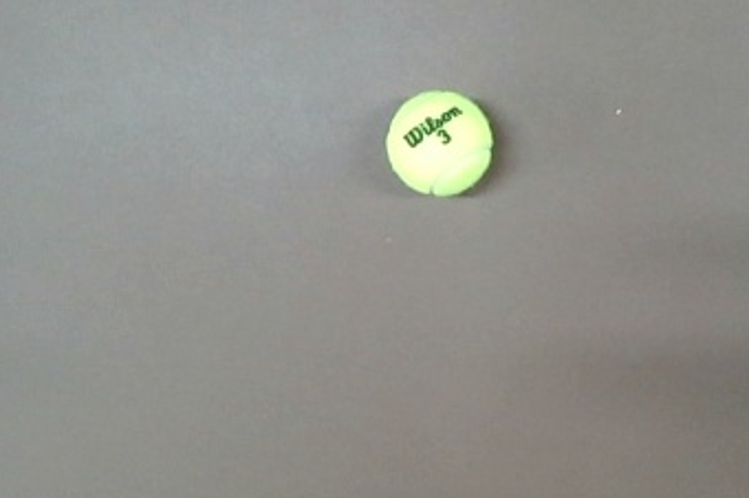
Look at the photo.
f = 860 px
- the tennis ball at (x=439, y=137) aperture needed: 2.7 inches
